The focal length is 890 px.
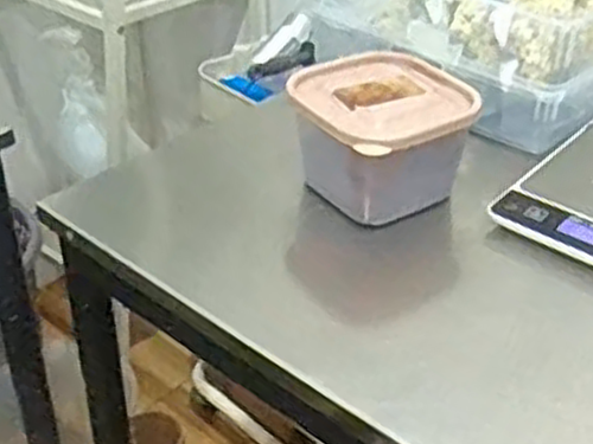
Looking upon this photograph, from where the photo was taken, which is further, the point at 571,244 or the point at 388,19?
the point at 388,19

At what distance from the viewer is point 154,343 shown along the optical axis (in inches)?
65.07

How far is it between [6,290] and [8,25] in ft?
2.640

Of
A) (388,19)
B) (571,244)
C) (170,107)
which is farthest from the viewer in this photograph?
(170,107)

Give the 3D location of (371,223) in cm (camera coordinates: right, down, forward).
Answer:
(5.7, 0.1, 66.1)

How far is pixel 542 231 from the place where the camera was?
2.055 ft

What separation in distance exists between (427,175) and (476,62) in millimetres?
150

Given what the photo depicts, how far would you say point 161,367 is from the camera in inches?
62.91

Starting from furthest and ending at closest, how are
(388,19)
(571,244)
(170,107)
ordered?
(170,107)
(388,19)
(571,244)

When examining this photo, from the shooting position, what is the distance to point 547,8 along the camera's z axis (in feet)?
2.333

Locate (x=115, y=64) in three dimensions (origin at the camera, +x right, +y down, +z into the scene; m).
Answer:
(-0.249, -0.220, 1.254)

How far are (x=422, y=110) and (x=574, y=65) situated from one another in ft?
0.566

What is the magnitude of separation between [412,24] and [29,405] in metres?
0.534

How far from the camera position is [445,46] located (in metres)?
0.755

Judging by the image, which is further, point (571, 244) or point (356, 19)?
point (356, 19)

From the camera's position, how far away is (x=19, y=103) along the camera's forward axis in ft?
5.229

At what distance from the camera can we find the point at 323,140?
0.643 meters

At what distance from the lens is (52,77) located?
1.574 m

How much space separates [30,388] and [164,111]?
84.9 cm

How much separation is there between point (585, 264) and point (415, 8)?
30.4cm

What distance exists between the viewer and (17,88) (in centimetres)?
158.8

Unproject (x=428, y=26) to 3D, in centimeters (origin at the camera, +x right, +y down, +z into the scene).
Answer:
(11.5, -17.0, 75.7)
